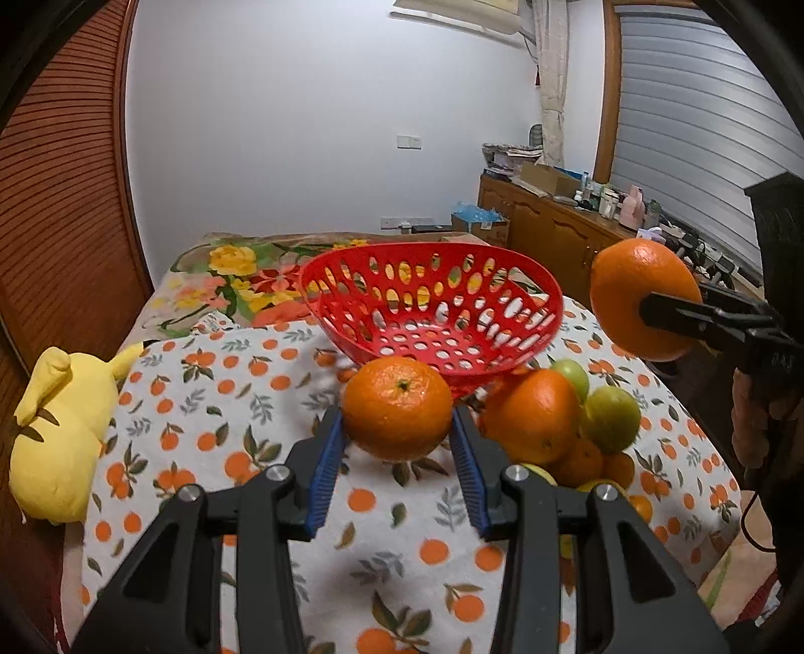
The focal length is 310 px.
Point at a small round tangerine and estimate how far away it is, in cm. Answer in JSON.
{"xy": [397, 406], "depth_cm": 10.3}
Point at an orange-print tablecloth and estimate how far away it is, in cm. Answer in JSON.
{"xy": [211, 403], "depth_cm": 26.5}
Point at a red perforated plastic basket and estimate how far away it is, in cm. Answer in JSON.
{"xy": [545, 312], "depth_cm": 27.7}
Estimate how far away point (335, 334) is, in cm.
20.6
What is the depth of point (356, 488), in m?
0.214
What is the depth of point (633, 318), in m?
0.141
